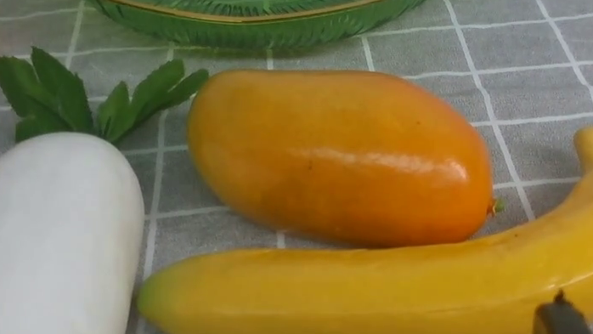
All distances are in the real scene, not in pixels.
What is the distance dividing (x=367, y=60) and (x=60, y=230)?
0.191 meters

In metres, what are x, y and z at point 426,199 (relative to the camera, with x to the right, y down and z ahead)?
(0.043, 0.011, 0.254)

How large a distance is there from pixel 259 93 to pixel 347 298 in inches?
3.43

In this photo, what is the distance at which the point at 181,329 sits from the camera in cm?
24.4

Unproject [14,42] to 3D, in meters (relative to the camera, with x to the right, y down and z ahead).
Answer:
(-0.142, -0.063, 0.402)

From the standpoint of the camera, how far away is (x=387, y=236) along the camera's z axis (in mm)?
265

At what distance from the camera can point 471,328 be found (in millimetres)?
223

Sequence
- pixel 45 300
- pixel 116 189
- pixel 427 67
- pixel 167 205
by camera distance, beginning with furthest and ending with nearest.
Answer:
pixel 427 67 > pixel 167 205 > pixel 116 189 > pixel 45 300

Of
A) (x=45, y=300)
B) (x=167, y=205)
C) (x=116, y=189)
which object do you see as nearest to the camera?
(x=45, y=300)

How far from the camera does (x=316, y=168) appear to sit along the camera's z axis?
0.851ft

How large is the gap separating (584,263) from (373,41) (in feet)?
0.618

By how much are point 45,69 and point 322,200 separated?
0.438ft

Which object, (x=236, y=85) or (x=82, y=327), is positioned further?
(x=236, y=85)

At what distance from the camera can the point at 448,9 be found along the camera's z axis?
1.334 feet

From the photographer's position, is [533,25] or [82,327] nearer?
[82,327]

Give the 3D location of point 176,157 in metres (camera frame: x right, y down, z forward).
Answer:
(-0.051, -0.004, 0.330)

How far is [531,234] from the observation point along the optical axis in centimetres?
24.4

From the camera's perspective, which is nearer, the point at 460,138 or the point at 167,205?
the point at 460,138

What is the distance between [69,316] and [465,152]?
135 mm

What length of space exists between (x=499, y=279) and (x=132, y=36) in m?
0.247

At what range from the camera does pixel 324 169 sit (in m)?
0.259

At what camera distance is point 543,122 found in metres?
0.334

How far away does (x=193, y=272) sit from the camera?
0.813 ft
